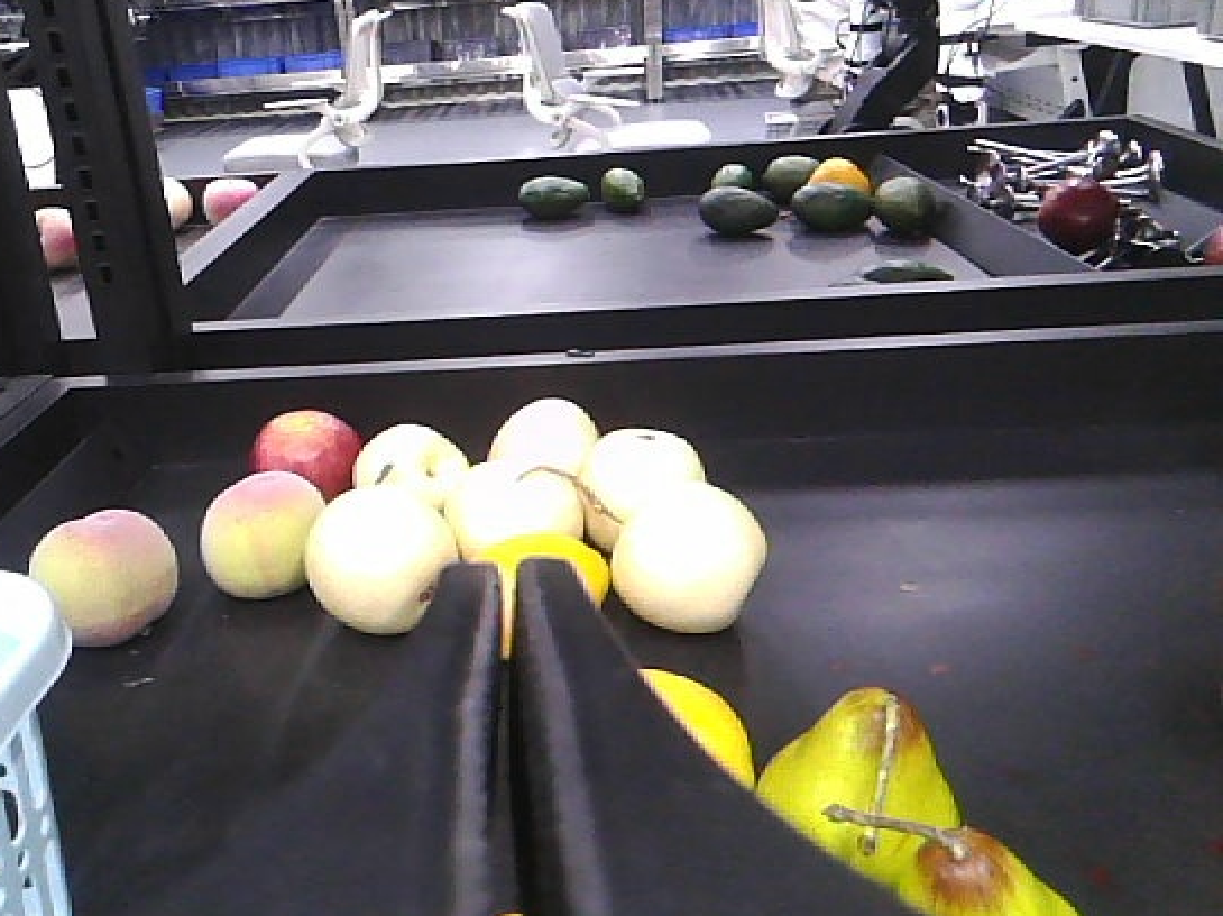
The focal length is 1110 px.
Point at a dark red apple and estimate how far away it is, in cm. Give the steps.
Location: (1080, 207)
Endpoints: (1046, 192), (1109, 235)
Span in the image = √((1109 − 1046)² + (235 − 192)²) = 76 px
Physical span ≈ 7.5 cm
Distance from the camera = focal length × physical span / span in the image = 1110 × 7.5 / 76 = 109.5 cm
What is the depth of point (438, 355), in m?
0.924
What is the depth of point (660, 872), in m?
0.064
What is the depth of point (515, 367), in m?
0.815
